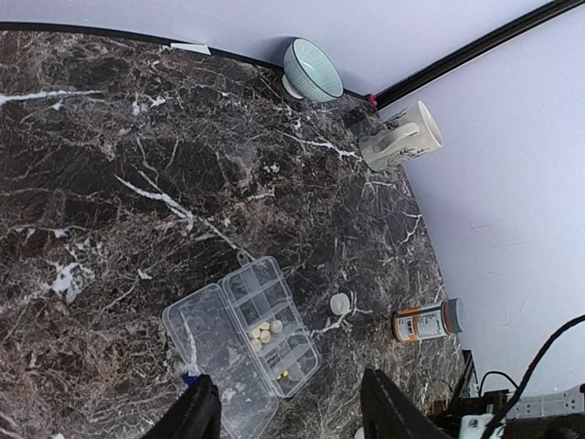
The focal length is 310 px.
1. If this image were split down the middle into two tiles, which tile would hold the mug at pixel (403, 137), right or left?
right
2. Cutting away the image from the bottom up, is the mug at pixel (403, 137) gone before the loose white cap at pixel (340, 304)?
no
